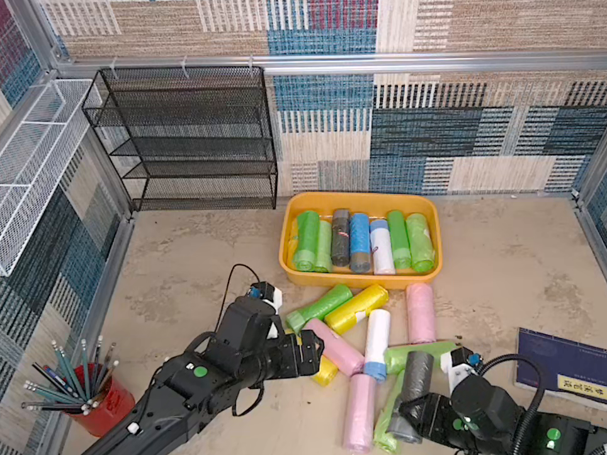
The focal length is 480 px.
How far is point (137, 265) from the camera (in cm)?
111.5
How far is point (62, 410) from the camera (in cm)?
77.0
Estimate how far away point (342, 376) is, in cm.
91.6
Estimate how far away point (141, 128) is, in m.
1.099
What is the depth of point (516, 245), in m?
1.141
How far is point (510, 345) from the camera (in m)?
0.967
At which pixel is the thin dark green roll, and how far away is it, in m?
(398, 226), 1.131 m
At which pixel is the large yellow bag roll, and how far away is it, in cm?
(291, 240), 109.3 cm
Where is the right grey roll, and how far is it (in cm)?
(418, 377), 81.3 cm
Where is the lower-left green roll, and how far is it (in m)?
(325, 241), 1.087 m
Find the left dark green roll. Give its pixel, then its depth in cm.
(308, 230), 107.5 cm
